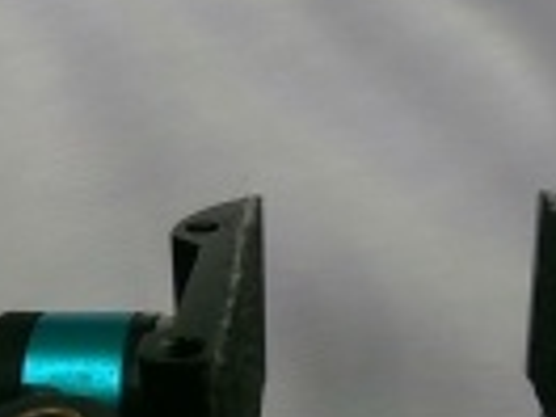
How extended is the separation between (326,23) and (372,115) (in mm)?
27

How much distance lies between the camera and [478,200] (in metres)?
0.17

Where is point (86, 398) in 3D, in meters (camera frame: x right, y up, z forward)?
(-0.015, -0.015, 0.073)

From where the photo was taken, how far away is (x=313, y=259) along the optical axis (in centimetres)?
16.4

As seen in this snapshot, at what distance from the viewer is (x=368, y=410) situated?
148 mm

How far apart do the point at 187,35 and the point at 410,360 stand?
3.38 inches

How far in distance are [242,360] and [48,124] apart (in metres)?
0.11

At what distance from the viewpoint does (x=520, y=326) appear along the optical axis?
15.6 centimetres

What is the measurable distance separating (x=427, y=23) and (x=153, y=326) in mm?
131

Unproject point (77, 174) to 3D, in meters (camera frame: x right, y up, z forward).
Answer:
(-0.038, 0.006, 0.175)

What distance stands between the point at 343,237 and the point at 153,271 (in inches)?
1.36

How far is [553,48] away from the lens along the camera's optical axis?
0.19 meters

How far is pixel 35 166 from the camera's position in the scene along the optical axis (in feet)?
0.58

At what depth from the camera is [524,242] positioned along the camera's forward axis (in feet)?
0.54

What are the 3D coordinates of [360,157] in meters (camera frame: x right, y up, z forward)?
(0.016, 0.010, 0.177)

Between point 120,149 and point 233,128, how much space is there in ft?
0.07

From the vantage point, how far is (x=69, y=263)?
0.16 meters

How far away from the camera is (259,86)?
0.19m
